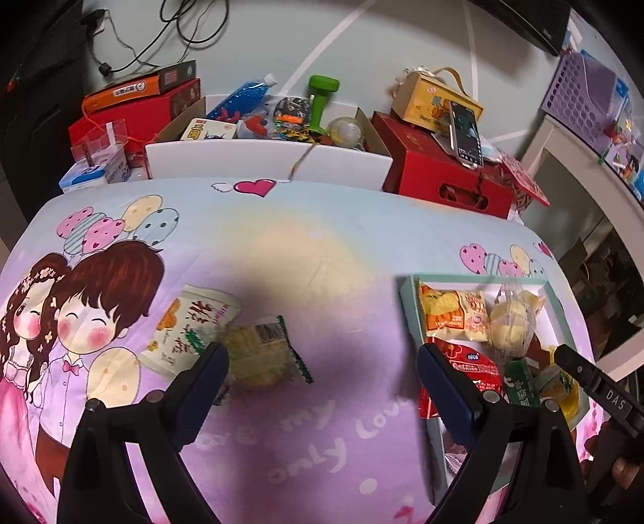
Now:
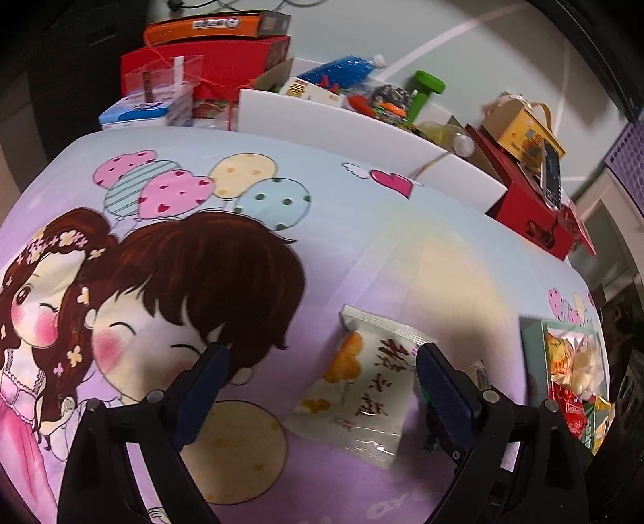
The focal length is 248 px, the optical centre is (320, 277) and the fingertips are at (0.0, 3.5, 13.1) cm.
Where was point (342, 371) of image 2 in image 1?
[165, 322]
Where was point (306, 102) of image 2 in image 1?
[193, 142]
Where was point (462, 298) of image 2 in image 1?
[300, 267]
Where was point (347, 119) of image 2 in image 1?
[223, 146]
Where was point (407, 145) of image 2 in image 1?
[277, 151]
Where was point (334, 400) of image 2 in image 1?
[160, 342]
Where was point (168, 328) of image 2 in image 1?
[91, 311]
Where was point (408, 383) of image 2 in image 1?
[209, 331]
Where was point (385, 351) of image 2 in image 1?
[194, 309]
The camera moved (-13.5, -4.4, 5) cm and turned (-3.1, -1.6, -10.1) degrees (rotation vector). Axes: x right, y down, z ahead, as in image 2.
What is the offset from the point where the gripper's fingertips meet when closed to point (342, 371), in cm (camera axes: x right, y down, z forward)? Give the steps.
In image 1: (165, 322)
Lens distortion: too large to triangulate
Depth ~ 12.2 cm
Right of the camera ~ 1.1 cm
Down from the camera ~ 4.9 cm
Offset = (right, down, depth) - fingertips = (1.1, 4.9, 12.2) - (0.0, 3.5, 13.1) = (1.1, 1.4, -0.9) cm
Between the fingers? maybe
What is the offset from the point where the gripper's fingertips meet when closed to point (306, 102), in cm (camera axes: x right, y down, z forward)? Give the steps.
In image 1: (193, 142)
Lens distortion: too large to triangulate
Depth ~ 23.6 cm
Right of the camera ~ -1.6 cm
Down from the camera ~ -20.4 cm
Offset = (right, down, depth) - fingertips = (-1.6, -20.4, 23.6) - (0.0, 3.5, 13.1) = (-1.6, -23.9, 10.5) cm
Between the fingers? no
